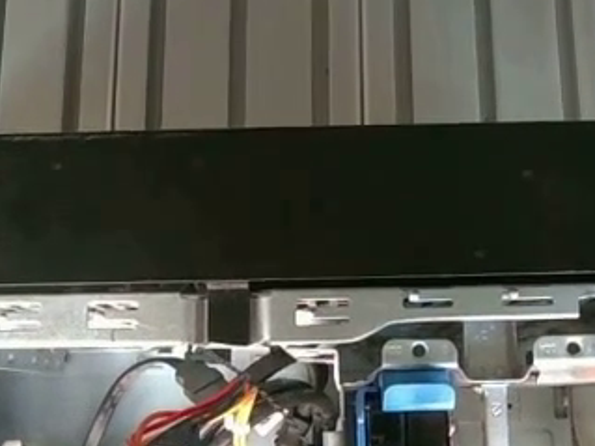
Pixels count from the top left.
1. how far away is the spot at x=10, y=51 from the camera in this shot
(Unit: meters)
0.373 m.
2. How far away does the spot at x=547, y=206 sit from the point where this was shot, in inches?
6.3 in.
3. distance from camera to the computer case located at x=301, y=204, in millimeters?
165 mm.
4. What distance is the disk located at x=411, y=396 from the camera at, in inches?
6.5 in.
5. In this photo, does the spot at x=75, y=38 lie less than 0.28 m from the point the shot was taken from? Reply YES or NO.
NO.
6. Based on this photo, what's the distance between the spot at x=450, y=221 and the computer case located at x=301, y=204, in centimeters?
3.3 cm.
